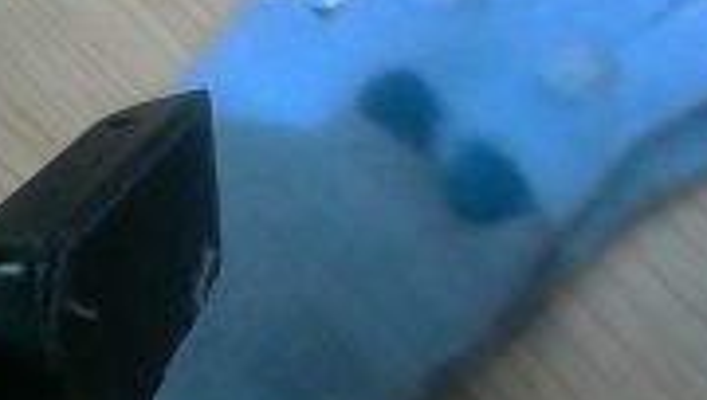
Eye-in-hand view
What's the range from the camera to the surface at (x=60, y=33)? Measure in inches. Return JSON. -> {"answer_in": 7.1}
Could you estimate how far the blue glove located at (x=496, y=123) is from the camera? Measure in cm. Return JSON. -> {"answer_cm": 14.3}
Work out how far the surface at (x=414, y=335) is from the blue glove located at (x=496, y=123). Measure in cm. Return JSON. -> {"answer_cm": 3.7}
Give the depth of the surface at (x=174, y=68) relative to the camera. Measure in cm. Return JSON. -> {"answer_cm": 17.5}
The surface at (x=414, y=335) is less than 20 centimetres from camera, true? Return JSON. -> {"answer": true}
